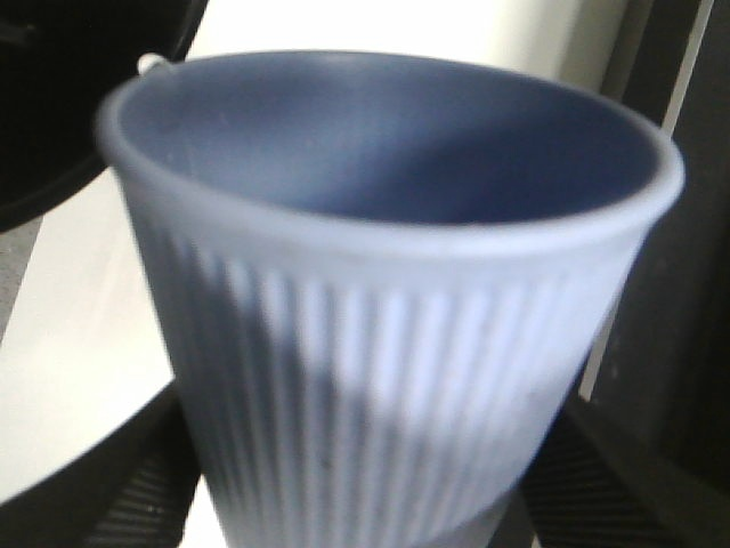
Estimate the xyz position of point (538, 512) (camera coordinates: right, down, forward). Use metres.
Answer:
(0.031, 0.045, 0.101)

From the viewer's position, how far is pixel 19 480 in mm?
370

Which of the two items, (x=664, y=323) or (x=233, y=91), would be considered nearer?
(x=233, y=91)

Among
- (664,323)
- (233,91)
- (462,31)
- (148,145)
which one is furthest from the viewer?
(462,31)

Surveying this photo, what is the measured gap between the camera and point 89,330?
371 mm

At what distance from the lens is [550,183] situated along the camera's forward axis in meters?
0.106

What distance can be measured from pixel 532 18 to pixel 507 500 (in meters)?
0.346

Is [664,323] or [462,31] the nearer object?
[664,323]

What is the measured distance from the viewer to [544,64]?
366mm

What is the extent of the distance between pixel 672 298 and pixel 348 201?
0.281m

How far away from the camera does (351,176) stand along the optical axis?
126 millimetres

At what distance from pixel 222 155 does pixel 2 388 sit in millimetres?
357

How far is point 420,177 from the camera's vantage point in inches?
4.96

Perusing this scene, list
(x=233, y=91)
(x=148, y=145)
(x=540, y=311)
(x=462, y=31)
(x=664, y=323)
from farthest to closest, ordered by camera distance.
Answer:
(x=462, y=31) → (x=664, y=323) → (x=233, y=91) → (x=148, y=145) → (x=540, y=311)

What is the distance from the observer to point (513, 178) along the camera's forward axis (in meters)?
0.113

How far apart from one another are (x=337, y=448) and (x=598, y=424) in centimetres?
4.7

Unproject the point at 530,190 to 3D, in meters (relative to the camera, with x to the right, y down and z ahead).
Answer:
(0.032, -0.014, 0.110)

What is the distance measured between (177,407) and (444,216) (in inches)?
2.69

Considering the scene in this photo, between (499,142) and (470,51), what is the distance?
11.02 inches

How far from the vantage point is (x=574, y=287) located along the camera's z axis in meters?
0.062

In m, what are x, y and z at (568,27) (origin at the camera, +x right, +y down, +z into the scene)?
(0.129, -0.151, 0.364)

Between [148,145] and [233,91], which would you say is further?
[233,91]

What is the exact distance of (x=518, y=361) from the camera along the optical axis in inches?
2.56
